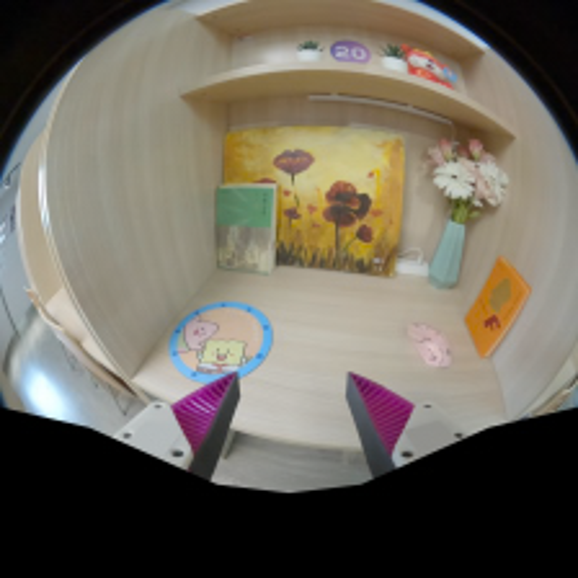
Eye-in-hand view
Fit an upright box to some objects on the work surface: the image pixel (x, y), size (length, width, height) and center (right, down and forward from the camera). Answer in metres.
pink cartoon coaster: [432, 347], [0.115, 0.050, 0.037], [0.273, 0.109, 0.371] m

